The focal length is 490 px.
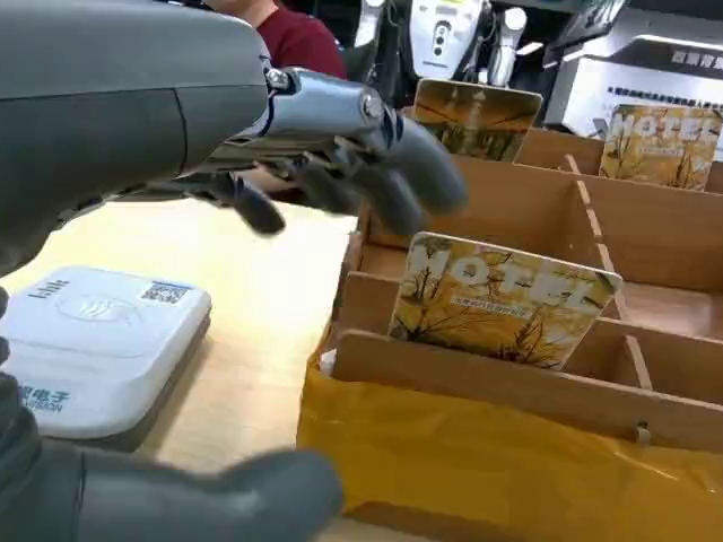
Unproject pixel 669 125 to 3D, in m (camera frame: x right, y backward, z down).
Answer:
(0.147, -0.237, -0.070)

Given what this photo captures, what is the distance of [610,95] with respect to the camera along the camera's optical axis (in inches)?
154.67

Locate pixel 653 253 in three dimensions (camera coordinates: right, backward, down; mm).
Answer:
(139, -235, -8)

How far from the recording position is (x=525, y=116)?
0.208m

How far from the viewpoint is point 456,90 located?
0.672ft

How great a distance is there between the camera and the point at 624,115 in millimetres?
237

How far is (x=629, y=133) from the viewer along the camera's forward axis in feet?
0.785

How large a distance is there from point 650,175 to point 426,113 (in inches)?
4.69

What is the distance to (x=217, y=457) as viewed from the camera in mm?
165

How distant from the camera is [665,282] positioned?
0.240 metres

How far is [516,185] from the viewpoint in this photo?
0.228 metres

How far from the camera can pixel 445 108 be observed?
211 mm

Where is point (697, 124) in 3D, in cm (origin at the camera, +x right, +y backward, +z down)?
(16.0, -23.6, -7.0)
